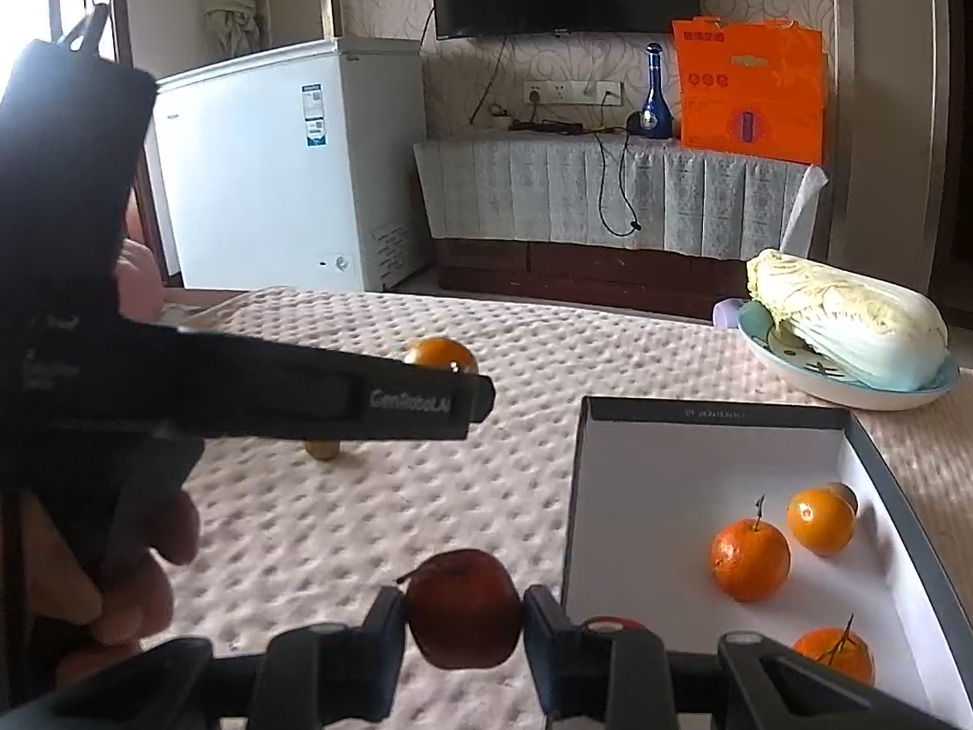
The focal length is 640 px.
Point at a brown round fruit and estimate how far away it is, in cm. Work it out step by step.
Position in the image: (461, 597)
Edges: (461, 550), (467, 668)
Span in pixels = √((467 - 461)² + (668 - 550)²) = 118 px
Real span ≈ 2.5 cm
Depth = focal length · real span / span in pixels = 640 · 2.5 / 118 = 13.6 cm
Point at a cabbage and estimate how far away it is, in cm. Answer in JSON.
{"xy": [876, 329], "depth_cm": 39.7}
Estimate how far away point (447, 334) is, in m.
0.575
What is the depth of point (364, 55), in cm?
165.7
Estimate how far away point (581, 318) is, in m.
0.587
